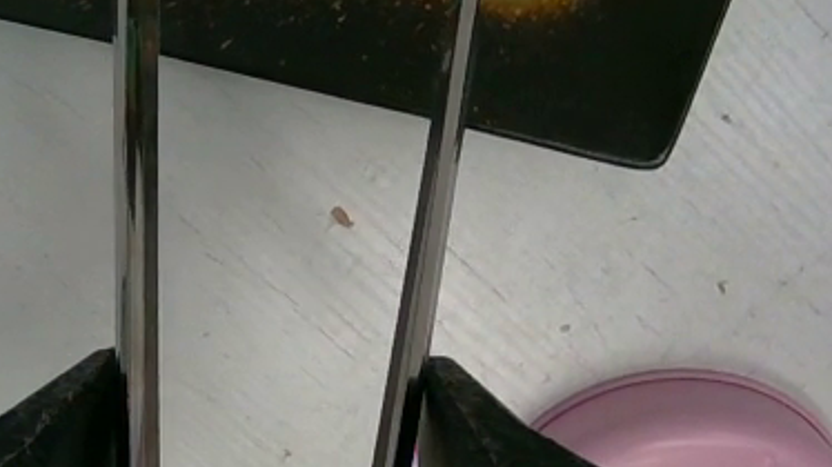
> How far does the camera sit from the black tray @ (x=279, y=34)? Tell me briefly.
Measured from the camera, the black tray @ (x=279, y=34) is 201 mm away.
